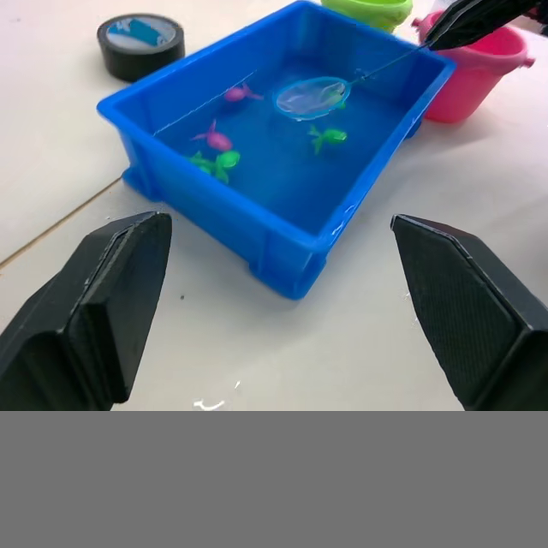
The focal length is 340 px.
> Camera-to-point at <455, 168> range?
0.352 metres
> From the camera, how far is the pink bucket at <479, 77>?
0.336 metres
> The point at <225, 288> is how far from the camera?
0.240 metres
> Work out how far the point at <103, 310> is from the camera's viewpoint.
0.057 metres
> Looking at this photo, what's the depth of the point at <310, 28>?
0.381 metres
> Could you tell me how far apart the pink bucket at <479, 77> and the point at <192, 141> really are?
0.294 metres
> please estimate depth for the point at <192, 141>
0.301 metres
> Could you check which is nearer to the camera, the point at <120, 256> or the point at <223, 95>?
the point at <120, 256>
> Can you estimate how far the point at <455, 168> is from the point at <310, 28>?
0.223 metres
